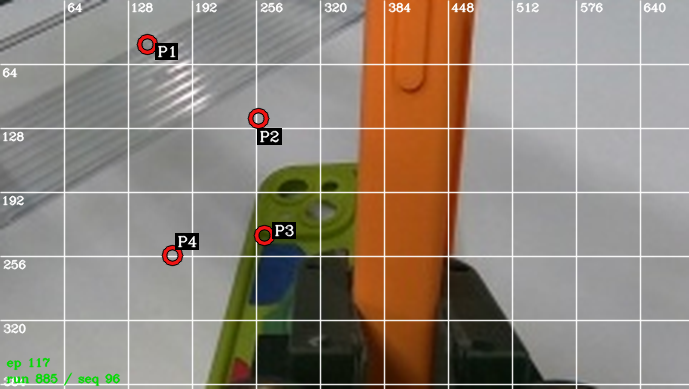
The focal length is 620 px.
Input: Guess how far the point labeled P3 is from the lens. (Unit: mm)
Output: 234 mm
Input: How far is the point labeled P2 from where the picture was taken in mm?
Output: 313 mm
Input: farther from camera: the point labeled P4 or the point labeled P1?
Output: the point labeled P1
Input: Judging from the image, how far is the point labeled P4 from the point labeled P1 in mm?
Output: 190 mm
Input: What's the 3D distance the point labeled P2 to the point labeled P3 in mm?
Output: 96 mm
